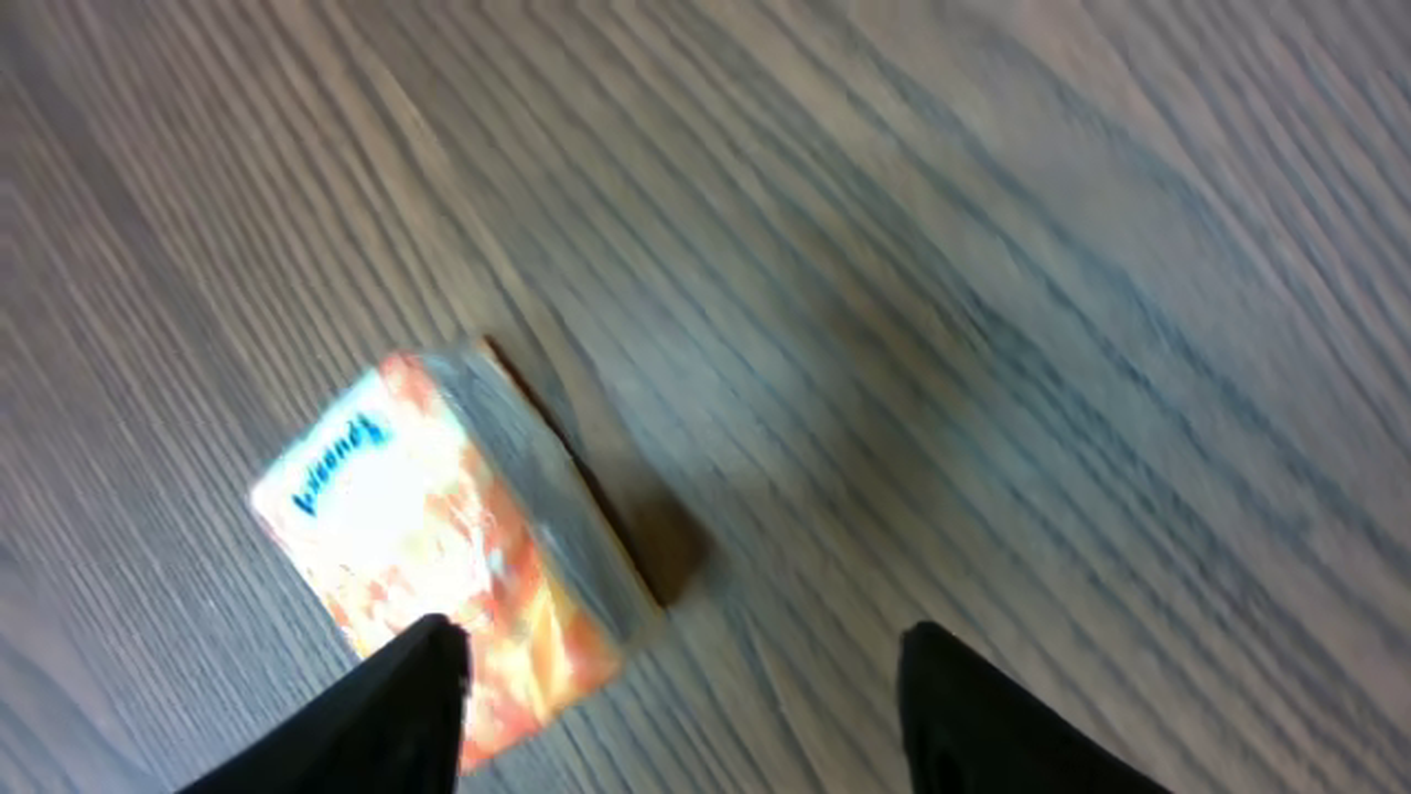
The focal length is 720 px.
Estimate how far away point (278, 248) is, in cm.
16.8
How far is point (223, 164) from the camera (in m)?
0.169
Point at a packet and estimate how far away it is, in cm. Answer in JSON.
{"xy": [424, 503], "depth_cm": 13.2}
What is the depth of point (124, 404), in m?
0.181
